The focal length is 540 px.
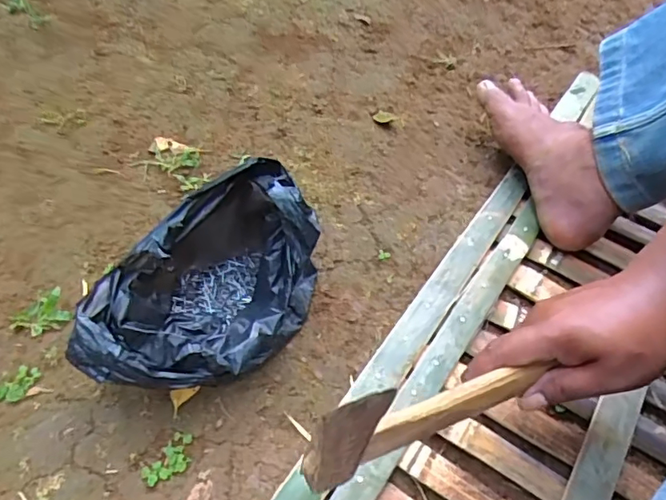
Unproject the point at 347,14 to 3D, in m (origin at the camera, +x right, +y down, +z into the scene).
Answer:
(0.022, -0.375, 0.864)

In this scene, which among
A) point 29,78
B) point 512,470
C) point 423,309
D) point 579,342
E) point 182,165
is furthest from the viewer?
point 29,78

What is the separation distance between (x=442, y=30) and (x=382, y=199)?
0.389 m

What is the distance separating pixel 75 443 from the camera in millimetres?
433

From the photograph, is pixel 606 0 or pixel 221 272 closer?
pixel 221 272

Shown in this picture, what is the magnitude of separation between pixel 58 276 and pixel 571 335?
46.3cm

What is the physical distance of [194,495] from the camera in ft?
1.352

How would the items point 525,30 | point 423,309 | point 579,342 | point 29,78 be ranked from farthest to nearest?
point 525,30 > point 29,78 > point 423,309 > point 579,342

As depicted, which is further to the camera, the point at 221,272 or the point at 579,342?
the point at 221,272

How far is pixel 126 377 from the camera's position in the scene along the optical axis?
0.408 meters

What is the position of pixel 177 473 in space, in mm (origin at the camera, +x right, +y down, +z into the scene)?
(-122, 174, 422)

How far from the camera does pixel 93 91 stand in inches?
27.82

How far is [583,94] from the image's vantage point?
2.456ft

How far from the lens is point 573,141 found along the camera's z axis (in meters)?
0.550

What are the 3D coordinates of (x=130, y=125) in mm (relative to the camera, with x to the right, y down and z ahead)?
(-256, -157, 681)

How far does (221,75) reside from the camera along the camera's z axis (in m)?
0.756

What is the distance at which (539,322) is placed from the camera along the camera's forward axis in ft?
1.234

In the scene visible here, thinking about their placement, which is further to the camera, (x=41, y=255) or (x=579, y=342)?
(x=41, y=255)

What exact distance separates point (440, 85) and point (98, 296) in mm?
542

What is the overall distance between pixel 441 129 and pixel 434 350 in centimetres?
33.4

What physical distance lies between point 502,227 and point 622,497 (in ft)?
0.901

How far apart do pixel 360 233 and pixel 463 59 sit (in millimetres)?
376

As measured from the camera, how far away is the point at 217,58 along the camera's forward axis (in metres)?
0.777
